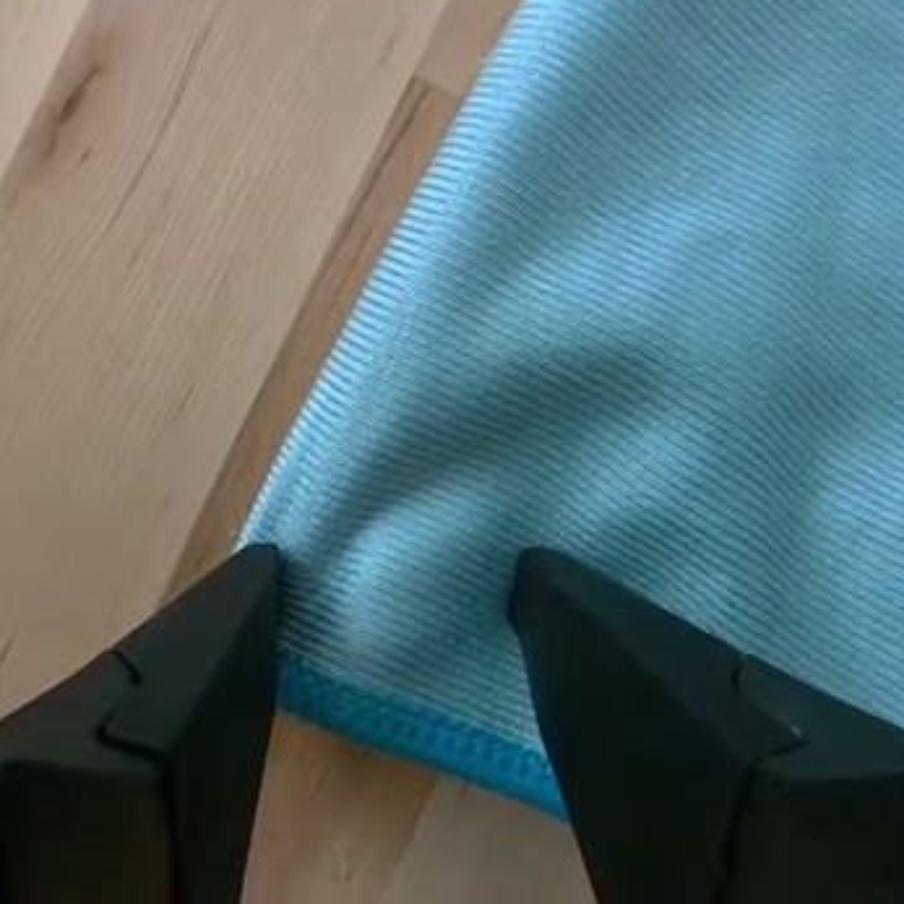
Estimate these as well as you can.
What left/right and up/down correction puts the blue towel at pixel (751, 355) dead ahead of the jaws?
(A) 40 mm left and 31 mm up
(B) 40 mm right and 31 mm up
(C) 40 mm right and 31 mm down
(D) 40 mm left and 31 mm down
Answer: B
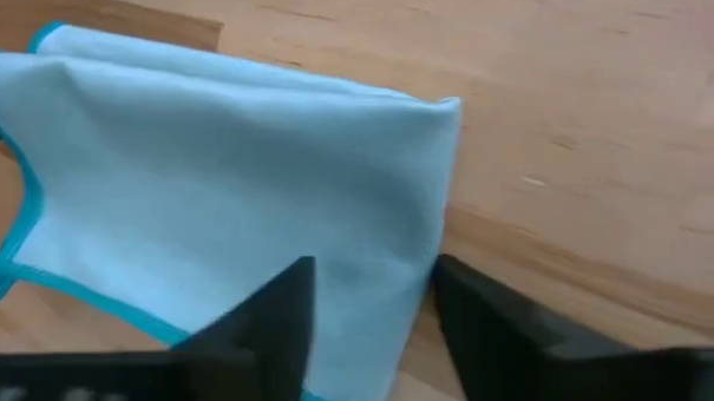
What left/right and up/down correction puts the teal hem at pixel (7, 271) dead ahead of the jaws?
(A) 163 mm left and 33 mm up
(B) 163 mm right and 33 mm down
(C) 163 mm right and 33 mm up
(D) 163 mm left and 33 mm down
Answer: D
